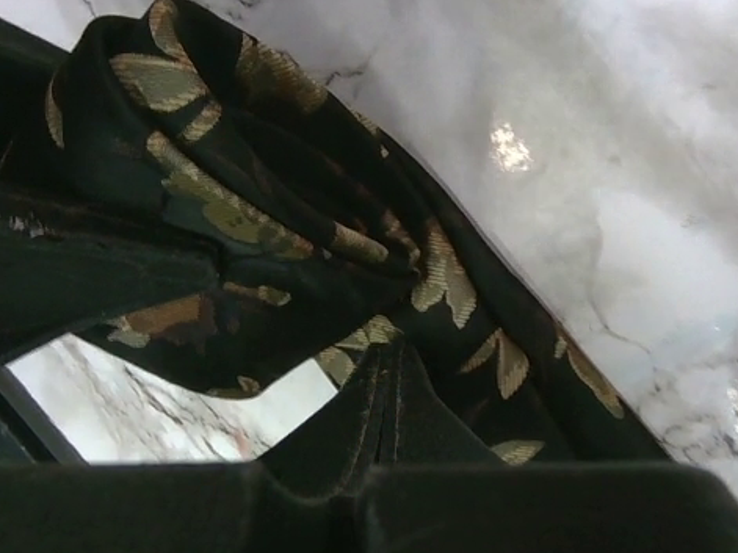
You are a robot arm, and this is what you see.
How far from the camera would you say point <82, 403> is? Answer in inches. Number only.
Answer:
10.2
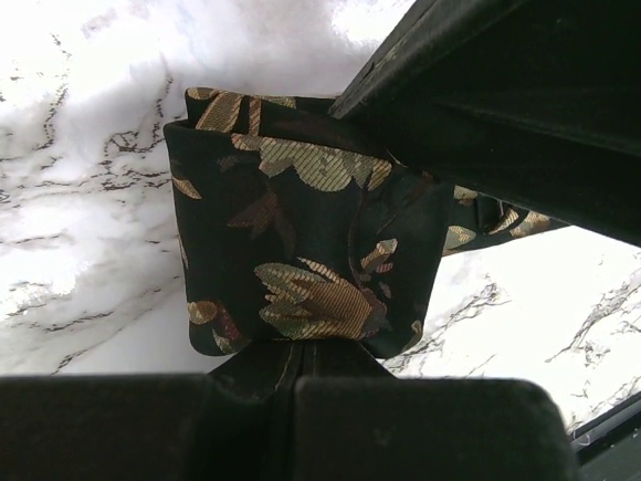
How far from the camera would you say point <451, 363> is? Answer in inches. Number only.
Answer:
7.6
